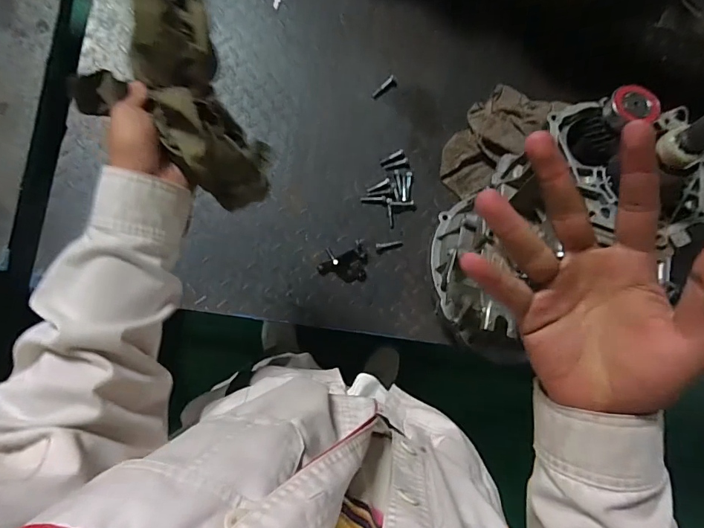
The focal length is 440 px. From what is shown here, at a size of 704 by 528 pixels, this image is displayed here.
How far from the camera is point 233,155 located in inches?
15.47

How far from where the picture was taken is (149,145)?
37.0 centimetres

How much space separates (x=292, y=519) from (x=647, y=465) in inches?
8.80

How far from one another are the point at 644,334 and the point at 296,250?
2.061 ft

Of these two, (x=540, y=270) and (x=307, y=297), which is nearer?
(x=540, y=270)

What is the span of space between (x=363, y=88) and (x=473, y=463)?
684mm

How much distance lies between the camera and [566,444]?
0.963ft

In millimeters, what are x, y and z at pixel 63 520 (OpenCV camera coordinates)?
(-138, 122, 207)

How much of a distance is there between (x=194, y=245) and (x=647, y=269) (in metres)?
0.682

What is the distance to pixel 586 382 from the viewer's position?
27.5 cm

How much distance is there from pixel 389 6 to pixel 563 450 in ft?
2.885

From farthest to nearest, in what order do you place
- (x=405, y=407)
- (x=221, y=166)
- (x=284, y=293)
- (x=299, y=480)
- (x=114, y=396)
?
(x=284, y=293) > (x=405, y=407) > (x=221, y=166) > (x=114, y=396) > (x=299, y=480)

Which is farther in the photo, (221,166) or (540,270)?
(221,166)

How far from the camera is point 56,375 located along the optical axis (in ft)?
1.107

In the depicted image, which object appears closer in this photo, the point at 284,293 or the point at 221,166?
the point at 221,166

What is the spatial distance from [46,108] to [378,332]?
717mm

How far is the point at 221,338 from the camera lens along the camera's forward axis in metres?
1.316

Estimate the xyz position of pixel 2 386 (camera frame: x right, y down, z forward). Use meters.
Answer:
(-0.293, 0.102, 0.363)

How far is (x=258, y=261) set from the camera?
0.809m

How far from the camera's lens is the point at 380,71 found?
0.874 m

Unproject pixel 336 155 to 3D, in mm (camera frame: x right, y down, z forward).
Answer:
(-31, -210, 849)

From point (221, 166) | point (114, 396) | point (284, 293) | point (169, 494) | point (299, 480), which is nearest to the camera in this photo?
point (169, 494)

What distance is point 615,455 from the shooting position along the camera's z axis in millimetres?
279
